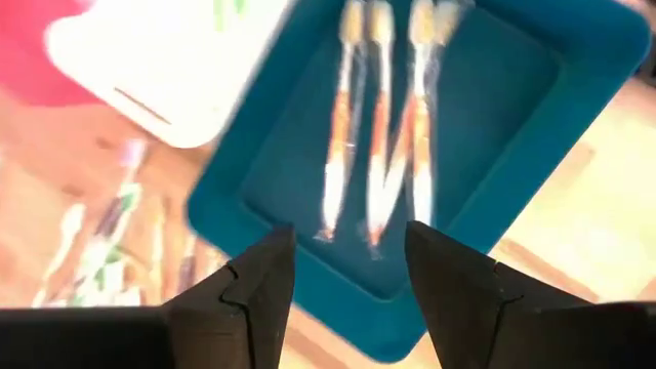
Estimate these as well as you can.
Prompt: Where is the teal bin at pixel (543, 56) left-right relative to the gripper fingers, and how far?
Response: right 14.3 cm

Prompt: Determine the axial distance between the fingertips and the teal bin.
Response: 15.6 cm

Prompt: Give the up/down error between the gripper's forward axis and the teal bin, measured in the wrist camera view.
Response: up 5.7 cm

